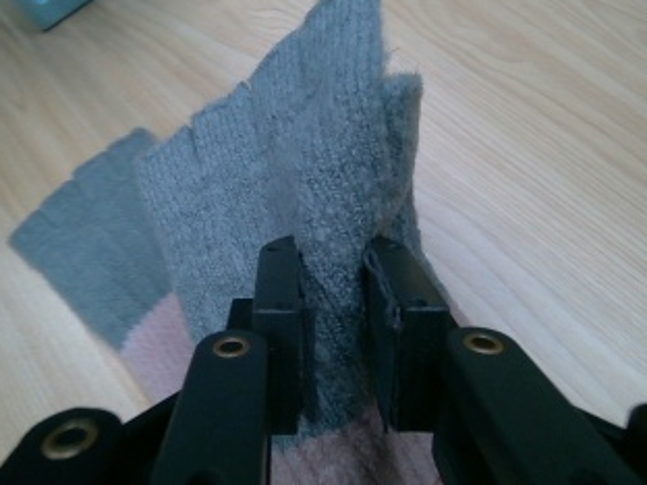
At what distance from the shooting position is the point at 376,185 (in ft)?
0.31

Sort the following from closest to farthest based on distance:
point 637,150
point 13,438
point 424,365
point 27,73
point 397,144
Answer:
point 424,365 → point 397,144 → point 13,438 → point 637,150 → point 27,73

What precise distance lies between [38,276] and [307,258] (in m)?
0.20

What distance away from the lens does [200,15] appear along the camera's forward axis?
0.28m

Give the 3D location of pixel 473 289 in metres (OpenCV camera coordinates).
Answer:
(0.069, 0.022, 0.214)

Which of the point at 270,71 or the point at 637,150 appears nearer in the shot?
the point at 270,71

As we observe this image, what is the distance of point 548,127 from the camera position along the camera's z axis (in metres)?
0.24

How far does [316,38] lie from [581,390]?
18.2 cm

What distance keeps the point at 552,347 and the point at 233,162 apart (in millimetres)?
161

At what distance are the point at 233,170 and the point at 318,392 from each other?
6.9 centimetres

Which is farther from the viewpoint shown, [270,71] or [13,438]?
[13,438]

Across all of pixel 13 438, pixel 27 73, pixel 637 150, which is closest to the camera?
pixel 13 438

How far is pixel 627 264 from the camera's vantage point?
215 millimetres

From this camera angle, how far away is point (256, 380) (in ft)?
0.20

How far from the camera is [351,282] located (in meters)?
0.10

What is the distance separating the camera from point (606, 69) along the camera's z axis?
25.4cm

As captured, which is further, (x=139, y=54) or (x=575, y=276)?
(x=139, y=54)

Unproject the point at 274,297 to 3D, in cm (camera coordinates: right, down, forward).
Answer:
(-0.8, 0.9, 7.6)

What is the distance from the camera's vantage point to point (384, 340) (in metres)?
0.08

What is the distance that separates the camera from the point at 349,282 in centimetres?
9.6

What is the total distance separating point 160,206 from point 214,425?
11.1cm

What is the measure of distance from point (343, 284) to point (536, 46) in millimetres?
235

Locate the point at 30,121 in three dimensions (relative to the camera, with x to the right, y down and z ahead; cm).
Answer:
(-17.9, -7.4, 26.2)
